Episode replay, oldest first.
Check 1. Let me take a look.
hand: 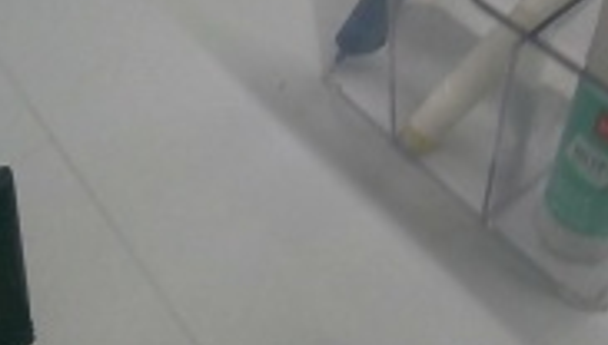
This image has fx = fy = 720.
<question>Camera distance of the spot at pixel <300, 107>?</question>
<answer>26.2 cm</answer>
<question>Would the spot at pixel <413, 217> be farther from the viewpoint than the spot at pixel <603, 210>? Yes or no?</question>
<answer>yes</answer>
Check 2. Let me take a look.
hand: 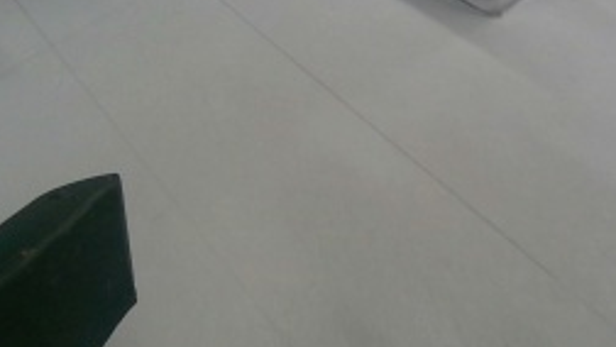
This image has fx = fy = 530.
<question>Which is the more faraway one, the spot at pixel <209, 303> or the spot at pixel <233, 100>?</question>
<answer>the spot at pixel <233, 100></answer>
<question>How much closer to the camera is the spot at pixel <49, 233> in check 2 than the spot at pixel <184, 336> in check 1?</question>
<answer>14.5 cm</answer>
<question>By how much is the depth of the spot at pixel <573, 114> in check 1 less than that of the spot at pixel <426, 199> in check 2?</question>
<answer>7.1 cm</answer>
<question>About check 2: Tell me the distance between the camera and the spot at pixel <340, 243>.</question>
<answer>22.2 cm</answer>
